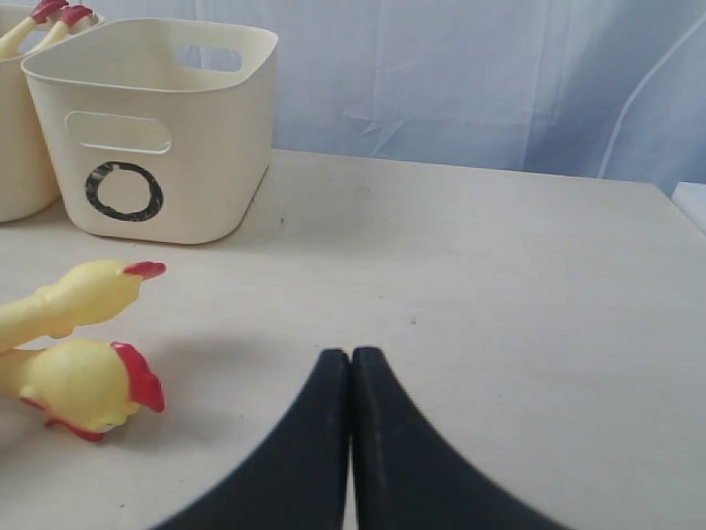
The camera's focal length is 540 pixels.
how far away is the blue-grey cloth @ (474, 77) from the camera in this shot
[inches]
About 29.1 inches
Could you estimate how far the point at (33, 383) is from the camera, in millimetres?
About 302 millimetres
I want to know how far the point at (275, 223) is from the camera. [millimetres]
About 538 millimetres
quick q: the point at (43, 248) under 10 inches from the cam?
Nope
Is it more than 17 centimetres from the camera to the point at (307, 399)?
Nope
